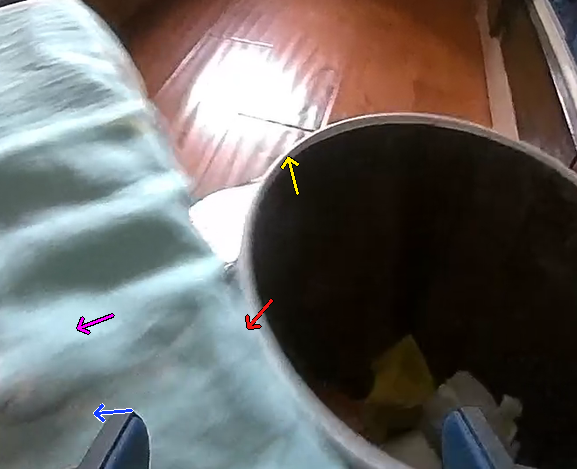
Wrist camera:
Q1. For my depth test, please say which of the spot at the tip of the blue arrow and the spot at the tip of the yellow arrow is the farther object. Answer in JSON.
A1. {"estimate": "spot at the tip of the yellow arrow"}

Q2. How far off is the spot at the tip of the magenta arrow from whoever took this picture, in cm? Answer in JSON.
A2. {"estimate_cm": 15.1}

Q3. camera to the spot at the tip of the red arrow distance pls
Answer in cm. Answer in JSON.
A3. {"estimate_cm": 16.4}

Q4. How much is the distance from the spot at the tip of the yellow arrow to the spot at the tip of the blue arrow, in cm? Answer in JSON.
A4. {"estimate_cm": 14.1}

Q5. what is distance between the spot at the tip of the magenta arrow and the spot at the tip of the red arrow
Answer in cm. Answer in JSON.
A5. {"estimate_cm": 5.2}

